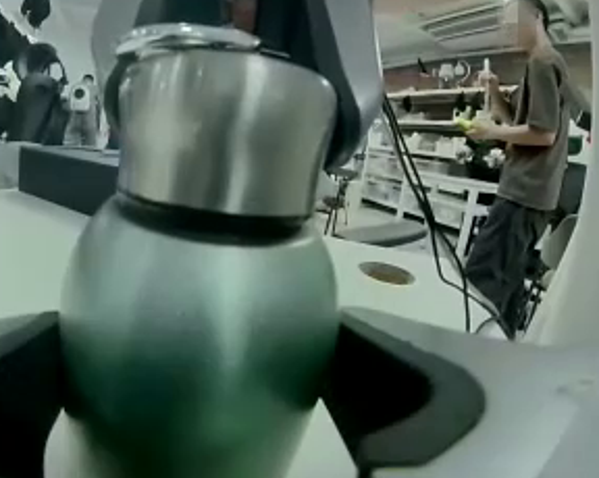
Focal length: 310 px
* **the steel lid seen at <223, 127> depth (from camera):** 67 mm.
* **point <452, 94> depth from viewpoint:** 4058 mm.
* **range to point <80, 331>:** 73 mm.
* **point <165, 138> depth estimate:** 67 mm.
